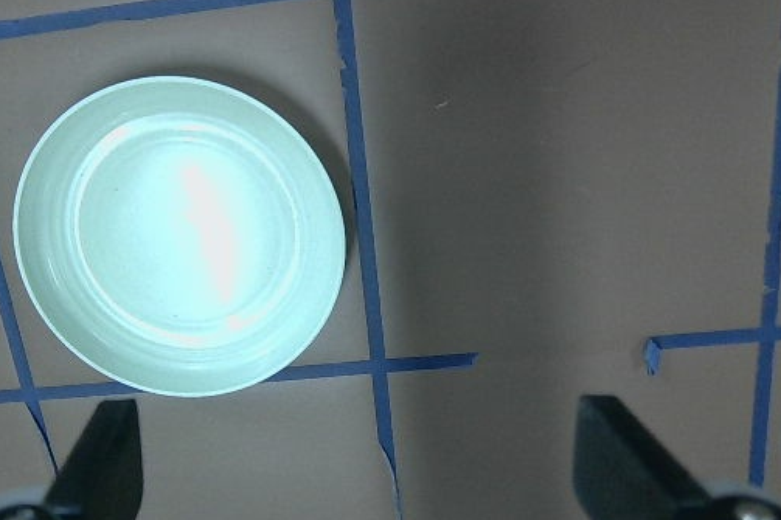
[request] Looking at this frame, how far are the fingertips from the plate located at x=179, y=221?
[reply] around 298 mm
